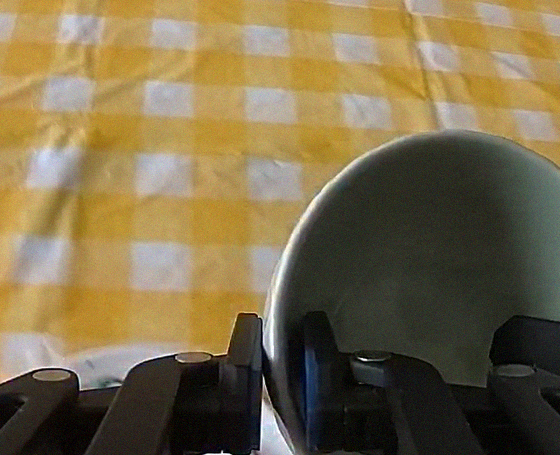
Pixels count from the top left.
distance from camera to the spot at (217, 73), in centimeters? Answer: 39.1 centimeters.
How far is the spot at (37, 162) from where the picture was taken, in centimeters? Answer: 33.9 centimeters.
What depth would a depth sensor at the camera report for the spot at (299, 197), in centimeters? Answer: 35.7 centimeters.
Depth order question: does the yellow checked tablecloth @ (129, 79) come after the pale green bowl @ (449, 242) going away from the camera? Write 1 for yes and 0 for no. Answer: 1
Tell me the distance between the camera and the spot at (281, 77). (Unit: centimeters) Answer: 39.8 centimeters.
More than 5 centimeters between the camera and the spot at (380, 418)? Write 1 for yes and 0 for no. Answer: 1
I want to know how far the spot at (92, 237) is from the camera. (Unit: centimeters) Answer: 32.4 centimeters.
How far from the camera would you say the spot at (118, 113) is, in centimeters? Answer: 36.4 centimeters.
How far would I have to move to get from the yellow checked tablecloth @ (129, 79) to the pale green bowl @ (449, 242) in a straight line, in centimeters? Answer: 26.8 centimeters.
